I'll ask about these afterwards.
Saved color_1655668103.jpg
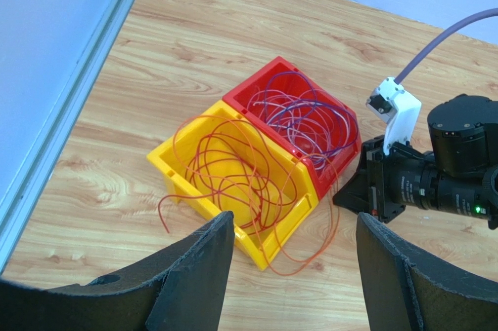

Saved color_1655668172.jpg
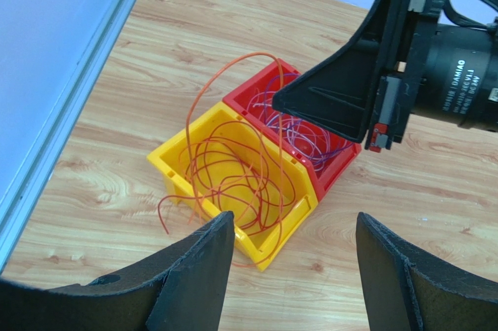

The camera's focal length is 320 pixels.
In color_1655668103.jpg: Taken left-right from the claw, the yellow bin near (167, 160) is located 149 millimeters left.
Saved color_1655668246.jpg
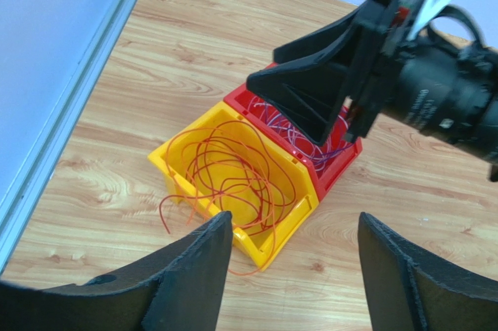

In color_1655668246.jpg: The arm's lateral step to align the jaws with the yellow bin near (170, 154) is 145 millimeters left.
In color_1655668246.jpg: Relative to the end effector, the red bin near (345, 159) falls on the right.
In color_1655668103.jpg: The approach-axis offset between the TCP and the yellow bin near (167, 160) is 169 millimeters.
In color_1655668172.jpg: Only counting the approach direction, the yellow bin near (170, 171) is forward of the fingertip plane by 149 millimeters.
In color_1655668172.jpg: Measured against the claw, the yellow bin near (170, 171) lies left.
